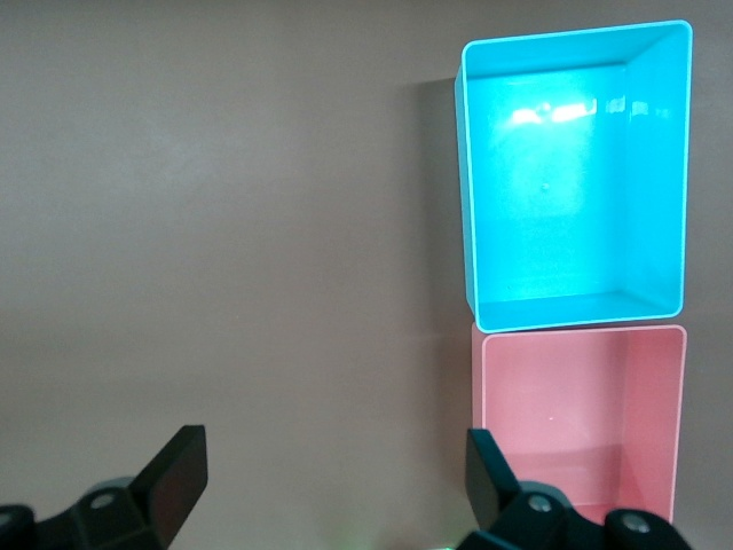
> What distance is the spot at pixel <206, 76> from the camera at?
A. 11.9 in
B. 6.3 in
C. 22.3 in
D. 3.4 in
C. 22.3 in
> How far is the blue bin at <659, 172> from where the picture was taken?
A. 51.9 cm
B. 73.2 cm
A. 51.9 cm
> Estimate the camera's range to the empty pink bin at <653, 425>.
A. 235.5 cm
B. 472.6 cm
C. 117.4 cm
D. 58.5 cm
D. 58.5 cm
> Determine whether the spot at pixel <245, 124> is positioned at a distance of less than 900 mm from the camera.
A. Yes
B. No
A. Yes
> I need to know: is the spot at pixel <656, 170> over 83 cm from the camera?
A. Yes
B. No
B. No
